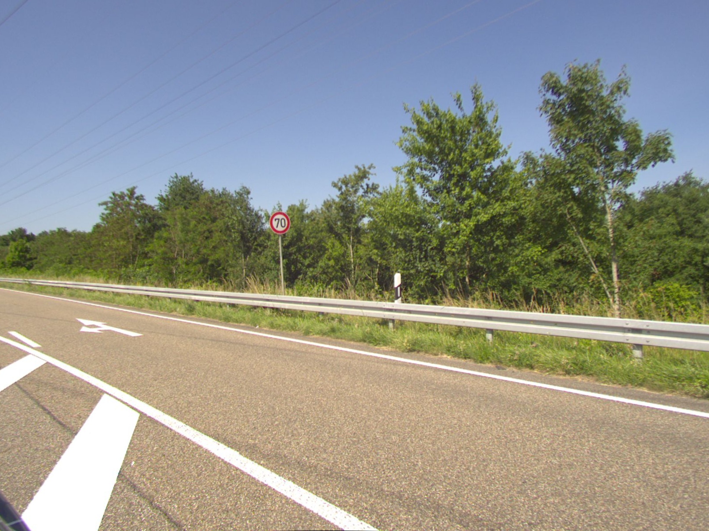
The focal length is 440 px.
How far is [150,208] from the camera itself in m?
40.5

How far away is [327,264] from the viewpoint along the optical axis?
23.0 metres

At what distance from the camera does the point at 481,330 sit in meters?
7.49

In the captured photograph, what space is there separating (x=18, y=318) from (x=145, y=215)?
97.0 feet

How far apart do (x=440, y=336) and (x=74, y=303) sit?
18462 mm

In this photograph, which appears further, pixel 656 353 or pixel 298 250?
pixel 298 250

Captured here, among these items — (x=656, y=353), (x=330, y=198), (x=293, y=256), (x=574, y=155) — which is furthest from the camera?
(x=293, y=256)

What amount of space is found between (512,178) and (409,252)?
3500 mm

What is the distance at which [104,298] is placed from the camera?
1889 cm

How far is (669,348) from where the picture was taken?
21.4ft

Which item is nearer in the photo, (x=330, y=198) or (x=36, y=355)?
(x=36, y=355)

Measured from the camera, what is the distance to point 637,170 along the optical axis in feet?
39.8

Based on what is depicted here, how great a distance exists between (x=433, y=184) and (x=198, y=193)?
35757 mm

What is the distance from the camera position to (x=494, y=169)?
43.0 feet

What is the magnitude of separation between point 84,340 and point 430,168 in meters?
9.78

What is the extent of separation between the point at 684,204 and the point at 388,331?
192 feet

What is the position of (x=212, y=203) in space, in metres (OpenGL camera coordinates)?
(-13.31, 5.63, -40.55)

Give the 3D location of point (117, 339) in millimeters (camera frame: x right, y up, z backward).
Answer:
(-5002, -1524, -9052)

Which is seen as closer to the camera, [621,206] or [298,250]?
[621,206]

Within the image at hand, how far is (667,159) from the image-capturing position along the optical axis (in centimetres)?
1094

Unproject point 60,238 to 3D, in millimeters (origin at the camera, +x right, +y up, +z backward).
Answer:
(-43220, 3917, -62731)

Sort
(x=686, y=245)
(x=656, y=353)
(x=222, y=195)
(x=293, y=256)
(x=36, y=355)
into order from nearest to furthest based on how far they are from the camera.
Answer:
(x=656, y=353) → (x=36, y=355) → (x=293, y=256) → (x=686, y=245) → (x=222, y=195)

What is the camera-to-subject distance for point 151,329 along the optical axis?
34.8 feet
